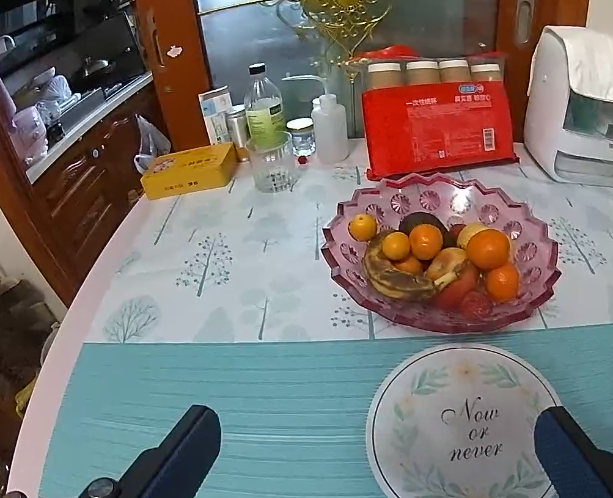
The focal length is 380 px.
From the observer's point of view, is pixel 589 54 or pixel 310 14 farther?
pixel 310 14

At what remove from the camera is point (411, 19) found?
63.4 centimetres

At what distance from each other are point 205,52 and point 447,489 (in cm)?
84.9

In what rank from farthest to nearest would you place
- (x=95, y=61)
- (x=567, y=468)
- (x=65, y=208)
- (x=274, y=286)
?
(x=95, y=61), (x=65, y=208), (x=274, y=286), (x=567, y=468)

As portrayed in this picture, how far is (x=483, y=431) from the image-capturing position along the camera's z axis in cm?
29.4

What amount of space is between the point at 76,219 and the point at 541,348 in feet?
5.307

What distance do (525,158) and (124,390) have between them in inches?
31.33

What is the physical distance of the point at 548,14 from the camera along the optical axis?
0.529 metres

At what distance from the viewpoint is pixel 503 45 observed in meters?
0.608

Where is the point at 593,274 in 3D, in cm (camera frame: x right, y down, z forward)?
(39.4, 2.2, 41.1)

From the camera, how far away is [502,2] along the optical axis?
1.809 feet

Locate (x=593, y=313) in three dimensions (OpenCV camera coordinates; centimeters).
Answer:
(35.5, 7.0, 36.4)

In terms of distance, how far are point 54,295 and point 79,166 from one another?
0.536 meters

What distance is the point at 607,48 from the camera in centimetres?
41.2

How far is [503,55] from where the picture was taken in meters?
0.572

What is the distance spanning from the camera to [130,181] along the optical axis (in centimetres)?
175.1

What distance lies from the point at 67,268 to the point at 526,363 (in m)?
1.496

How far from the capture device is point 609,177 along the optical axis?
0.556 meters

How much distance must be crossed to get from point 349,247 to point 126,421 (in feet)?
1.100

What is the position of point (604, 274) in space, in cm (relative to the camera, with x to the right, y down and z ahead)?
(41.4, 2.2, 40.6)

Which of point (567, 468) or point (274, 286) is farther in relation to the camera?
point (274, 286)

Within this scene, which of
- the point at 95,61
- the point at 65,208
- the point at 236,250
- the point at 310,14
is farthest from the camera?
the point at 95,61

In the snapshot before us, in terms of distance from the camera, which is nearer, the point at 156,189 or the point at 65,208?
the point at 156,189
